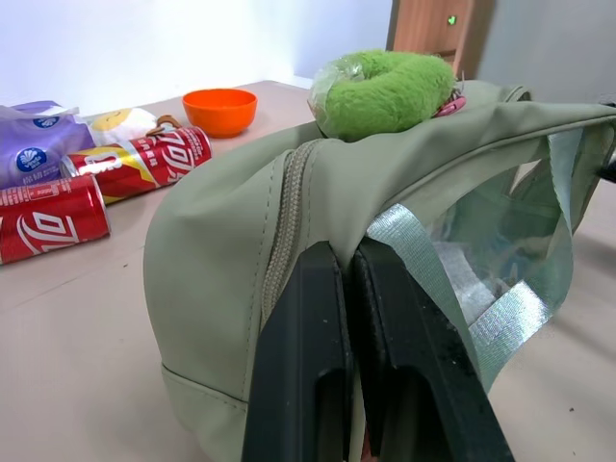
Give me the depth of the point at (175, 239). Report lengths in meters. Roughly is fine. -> 0.13 meters.
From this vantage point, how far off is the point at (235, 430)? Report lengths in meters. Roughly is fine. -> 0.13 meters.
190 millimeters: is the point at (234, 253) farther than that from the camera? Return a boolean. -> False
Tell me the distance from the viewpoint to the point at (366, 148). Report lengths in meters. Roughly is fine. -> 0.12 meters.
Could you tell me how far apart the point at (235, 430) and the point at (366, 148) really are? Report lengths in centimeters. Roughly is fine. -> 11 centimeters.
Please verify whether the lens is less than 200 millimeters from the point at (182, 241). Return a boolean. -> True
